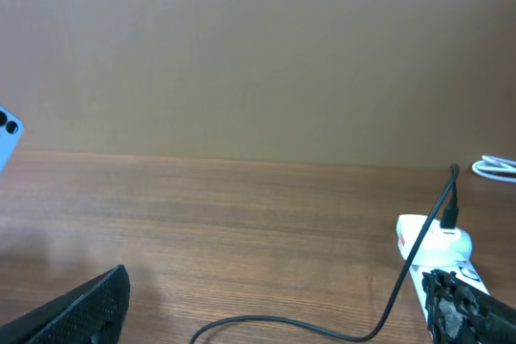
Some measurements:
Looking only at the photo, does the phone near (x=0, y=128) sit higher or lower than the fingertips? Higher.
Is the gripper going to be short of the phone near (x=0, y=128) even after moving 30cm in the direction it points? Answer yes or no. No.
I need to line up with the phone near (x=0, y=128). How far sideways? Left by 26.6cm.
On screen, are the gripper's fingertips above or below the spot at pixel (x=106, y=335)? Above.
